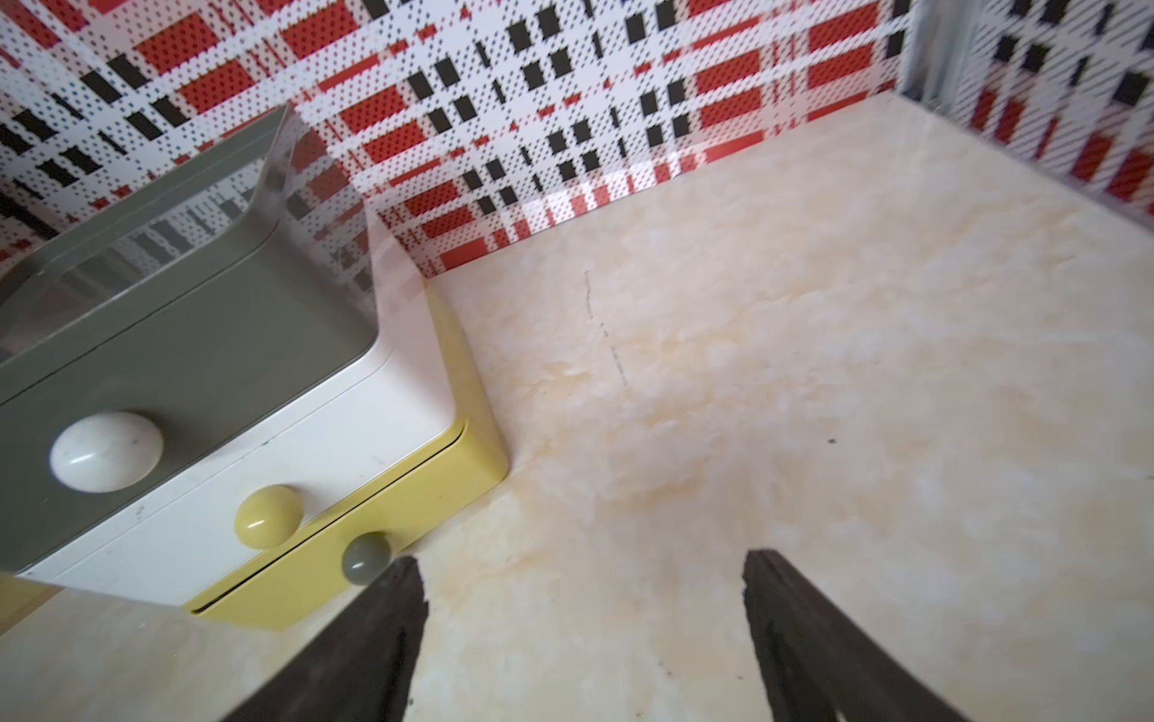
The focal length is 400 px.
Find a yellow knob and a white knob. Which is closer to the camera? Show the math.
Yellow knob: at (270, 515), depth ≈ 20.4 cm
White knob: at (106, 452), depth ≈ 15.3 cm
Comparison: 15.3 < 20.4
Closer to the camera: white knob
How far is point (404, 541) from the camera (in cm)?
28.8
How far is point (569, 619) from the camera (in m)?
0.236
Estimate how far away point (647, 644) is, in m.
0.217
